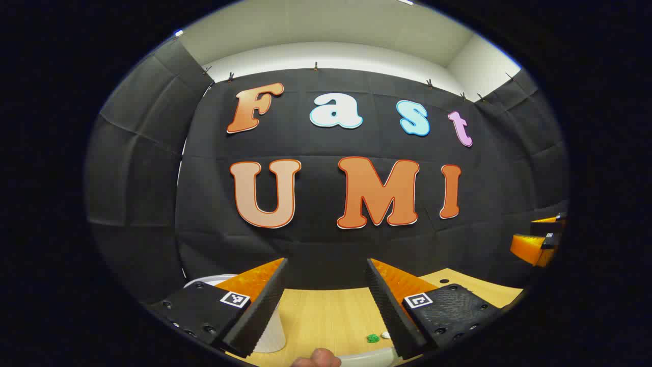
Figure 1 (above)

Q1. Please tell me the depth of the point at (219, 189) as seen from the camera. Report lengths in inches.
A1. 19.5 inches

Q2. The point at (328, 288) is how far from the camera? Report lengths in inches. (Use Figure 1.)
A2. 19.8 inches

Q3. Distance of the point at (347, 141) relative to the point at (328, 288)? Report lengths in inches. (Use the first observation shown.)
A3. 24.1 inches

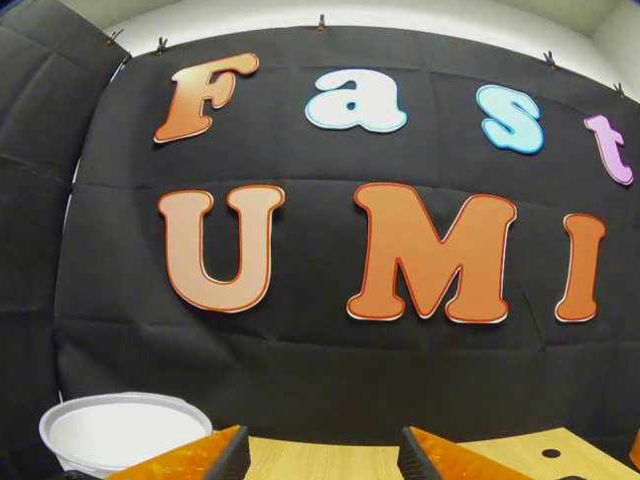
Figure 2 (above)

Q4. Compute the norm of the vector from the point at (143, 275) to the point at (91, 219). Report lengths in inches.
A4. 8.5 inches

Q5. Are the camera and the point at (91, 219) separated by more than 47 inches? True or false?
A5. false

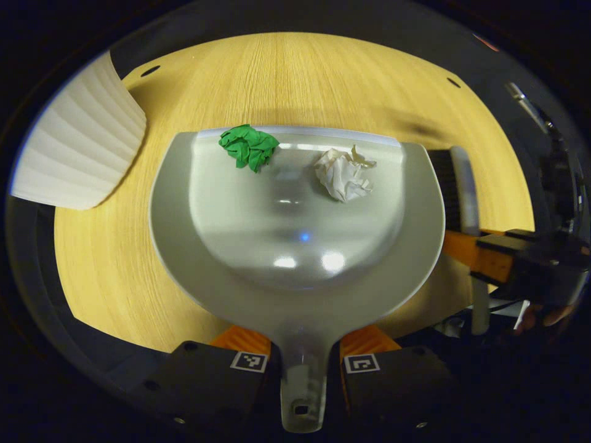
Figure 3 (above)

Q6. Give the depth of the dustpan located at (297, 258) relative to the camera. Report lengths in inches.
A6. 5.8 inches

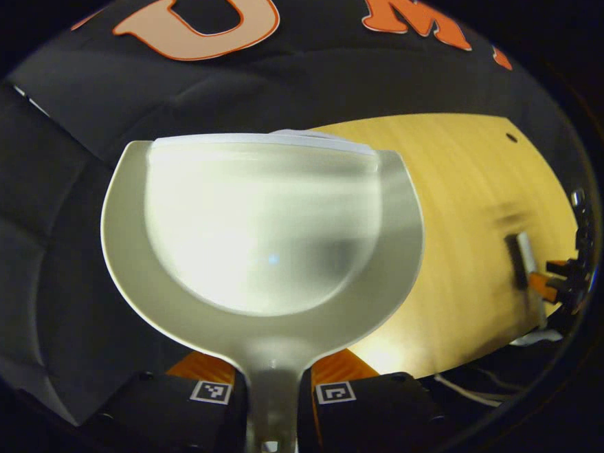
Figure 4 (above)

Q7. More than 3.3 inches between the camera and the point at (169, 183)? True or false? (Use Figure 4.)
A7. true

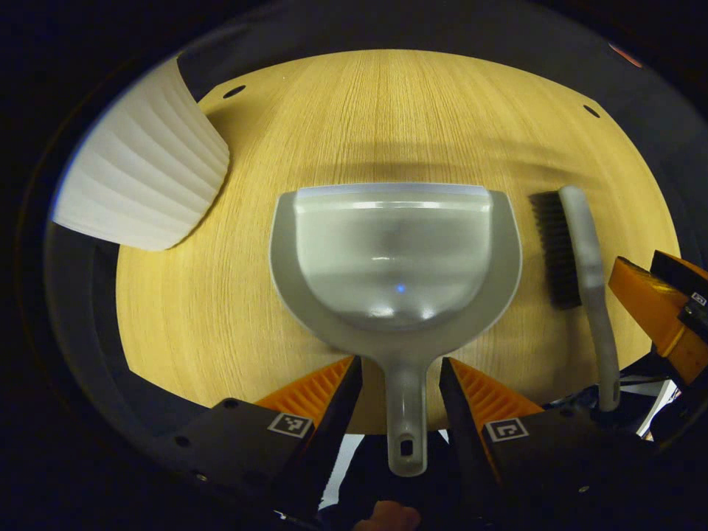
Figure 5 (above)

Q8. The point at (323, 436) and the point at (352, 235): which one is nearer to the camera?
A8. the point at (323, 436)

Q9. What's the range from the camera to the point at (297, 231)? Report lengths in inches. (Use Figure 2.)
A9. 21.3 inches

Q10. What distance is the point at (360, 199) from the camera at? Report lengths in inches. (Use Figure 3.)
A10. 6.0 inches

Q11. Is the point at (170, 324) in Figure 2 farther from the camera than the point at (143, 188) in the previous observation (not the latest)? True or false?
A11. true

